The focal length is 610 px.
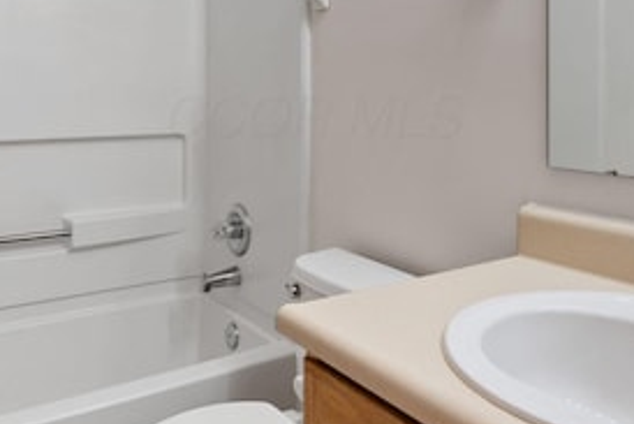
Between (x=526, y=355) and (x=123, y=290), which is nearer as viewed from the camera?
(x=526, y=355)

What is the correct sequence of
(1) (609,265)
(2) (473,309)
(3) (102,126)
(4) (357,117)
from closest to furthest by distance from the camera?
1. (2) (473,309)
2. (1) (609,265)
3. (4) (357,117)
4. (3) (102,126)

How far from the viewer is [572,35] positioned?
1101 millimetres

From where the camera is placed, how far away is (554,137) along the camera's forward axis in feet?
3.78

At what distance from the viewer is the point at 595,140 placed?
109 cm

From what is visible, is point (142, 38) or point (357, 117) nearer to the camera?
point (357, 117)

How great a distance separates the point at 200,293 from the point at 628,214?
1.70 m

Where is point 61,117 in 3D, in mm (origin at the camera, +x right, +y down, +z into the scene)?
(-884, -339, 2092)

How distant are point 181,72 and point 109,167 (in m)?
0.44

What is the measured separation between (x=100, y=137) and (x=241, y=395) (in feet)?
3.39

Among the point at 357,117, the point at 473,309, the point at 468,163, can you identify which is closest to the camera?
the point at 473,309

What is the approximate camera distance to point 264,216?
80.6 inches

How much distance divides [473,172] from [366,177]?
0.36 m

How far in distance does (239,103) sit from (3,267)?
0.95 meters

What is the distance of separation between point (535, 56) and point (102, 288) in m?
1.71

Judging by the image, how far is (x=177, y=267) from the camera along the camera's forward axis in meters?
2.41

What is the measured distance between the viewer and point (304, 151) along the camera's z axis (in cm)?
183

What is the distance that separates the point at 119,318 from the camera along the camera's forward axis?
2.27 metres

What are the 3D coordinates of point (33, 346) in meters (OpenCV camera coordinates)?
(-0.94, 0.42, 2.13)

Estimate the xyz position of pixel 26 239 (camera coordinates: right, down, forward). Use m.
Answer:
(-0.97, 0.08, 2.09)

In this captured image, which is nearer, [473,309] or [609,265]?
[473,309]

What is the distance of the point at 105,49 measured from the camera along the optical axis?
213cm

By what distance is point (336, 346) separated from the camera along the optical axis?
0.80 meters
